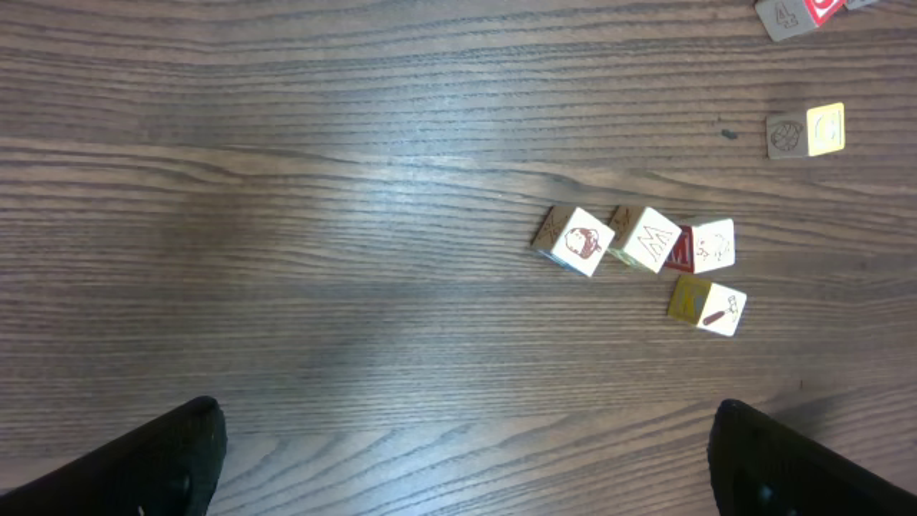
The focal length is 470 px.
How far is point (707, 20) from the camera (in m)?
0.298
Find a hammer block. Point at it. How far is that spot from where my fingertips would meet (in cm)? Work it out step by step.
Where the fingertips would meet: pixel (455, 424), depth ≈ 9.5 cm
Hammer block: pixel (708, 303), depth ≈ 29.2 cm
Forward = object depth - fingertip depth = 29.2 - 9.5 = 19.7 cm
Right of the fingertips ≈ 15.8 cm
Down from the fingertips ≈ -0.6 cm
Total distance = √(forward² + right² + down²) = √(19.7² + 15.8² + (-0.6)²) = 25.3 cm
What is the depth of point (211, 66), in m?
0.232
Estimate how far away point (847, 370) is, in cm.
37.4
